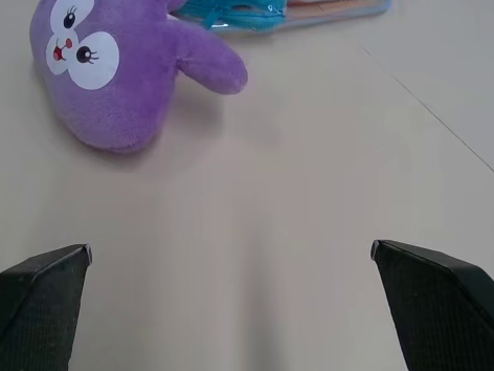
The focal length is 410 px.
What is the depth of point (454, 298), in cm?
7.0
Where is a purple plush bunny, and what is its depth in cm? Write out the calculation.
Pixel: (110, 50)
Opposite edges: (48, 90), (185, 22)
Size in the image = √((185 - 48)² + (90 - 22)²) = 153 px
Actual size ≈ 7.0 cm
Depth = focal length × actual size / size in the image = 410 × 7.0 / 153 = 18.8 cm
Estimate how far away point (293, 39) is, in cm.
29.6
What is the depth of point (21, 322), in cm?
6.6
